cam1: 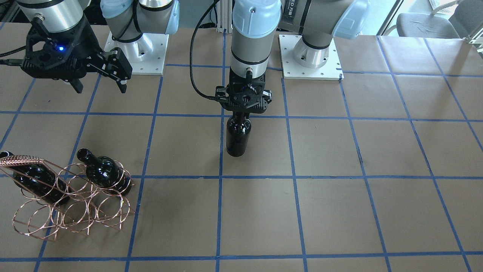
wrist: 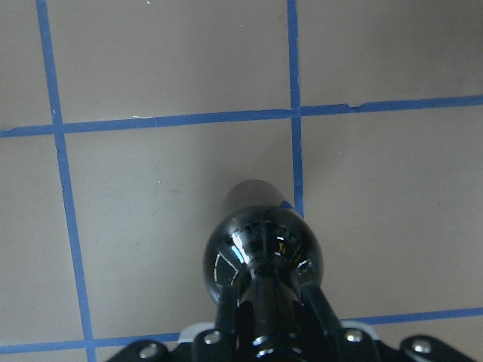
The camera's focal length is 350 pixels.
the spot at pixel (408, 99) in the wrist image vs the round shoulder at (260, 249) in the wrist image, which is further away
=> spot at pixel (408, 99) in the wrist image
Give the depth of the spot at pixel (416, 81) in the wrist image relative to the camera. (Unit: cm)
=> 35.7
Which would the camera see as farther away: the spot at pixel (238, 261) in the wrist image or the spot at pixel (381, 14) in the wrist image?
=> spot at pixel (381, 14) in the wrist image
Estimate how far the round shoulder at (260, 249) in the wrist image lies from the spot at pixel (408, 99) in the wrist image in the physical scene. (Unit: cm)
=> 26.3
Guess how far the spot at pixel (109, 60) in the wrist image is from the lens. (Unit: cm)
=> 34.5
